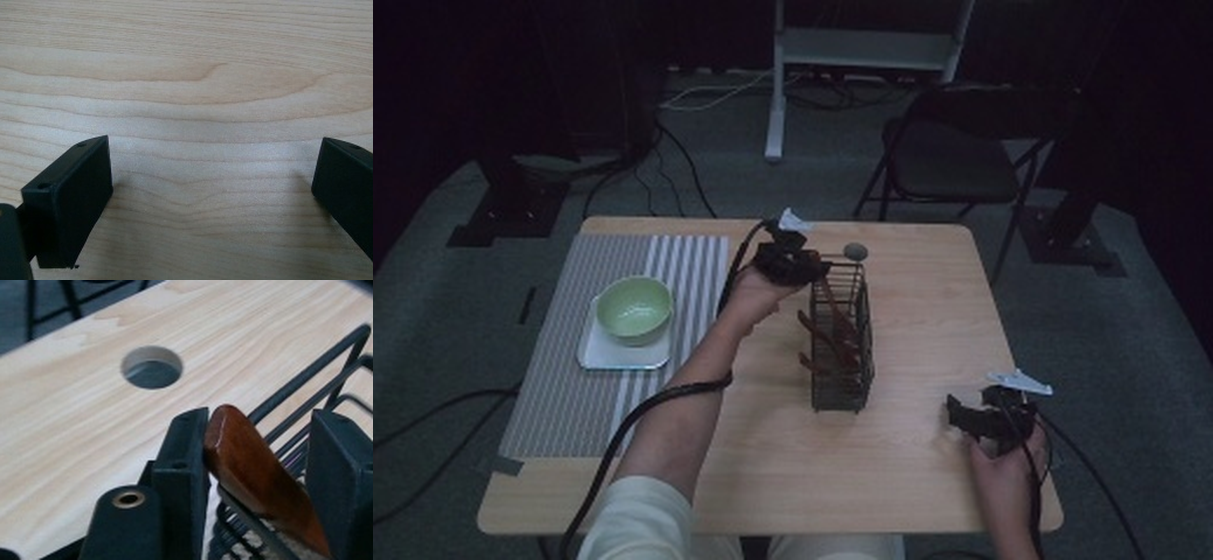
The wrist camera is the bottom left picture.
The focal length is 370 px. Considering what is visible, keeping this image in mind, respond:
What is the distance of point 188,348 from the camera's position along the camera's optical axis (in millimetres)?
327

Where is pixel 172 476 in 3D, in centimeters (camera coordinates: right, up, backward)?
(-0.2, -1.1, -7.2)

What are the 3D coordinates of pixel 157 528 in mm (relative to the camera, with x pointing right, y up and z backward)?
(-5, -18, -63)

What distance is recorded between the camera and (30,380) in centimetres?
29.6

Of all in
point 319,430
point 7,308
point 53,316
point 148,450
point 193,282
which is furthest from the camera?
point 7,308

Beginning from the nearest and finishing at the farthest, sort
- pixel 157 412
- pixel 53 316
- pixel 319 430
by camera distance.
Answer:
pixel 319 430, pixel 157 412, pixel 53 316

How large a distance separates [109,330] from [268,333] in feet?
0.472

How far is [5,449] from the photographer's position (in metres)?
0.258

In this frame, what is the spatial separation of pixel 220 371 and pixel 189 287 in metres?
0.120

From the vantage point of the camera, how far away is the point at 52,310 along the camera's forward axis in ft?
4.126

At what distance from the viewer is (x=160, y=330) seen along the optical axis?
339 millimetres

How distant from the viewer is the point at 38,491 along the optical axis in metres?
0.240

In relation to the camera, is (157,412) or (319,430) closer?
(319,430)

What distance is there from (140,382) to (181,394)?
0.114ft

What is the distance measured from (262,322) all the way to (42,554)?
266mm

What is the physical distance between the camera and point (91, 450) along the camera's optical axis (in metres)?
0.260

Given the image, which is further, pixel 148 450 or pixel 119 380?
pixel 119 380

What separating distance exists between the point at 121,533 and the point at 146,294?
1.115 feet

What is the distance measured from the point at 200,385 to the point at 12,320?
3.783ft

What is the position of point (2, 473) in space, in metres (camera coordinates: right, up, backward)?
(-0.115, -0.034, -0.248)

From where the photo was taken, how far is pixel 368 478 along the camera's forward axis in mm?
69

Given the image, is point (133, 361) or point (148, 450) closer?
point (148, 450)

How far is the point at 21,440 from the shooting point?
0.263 metres
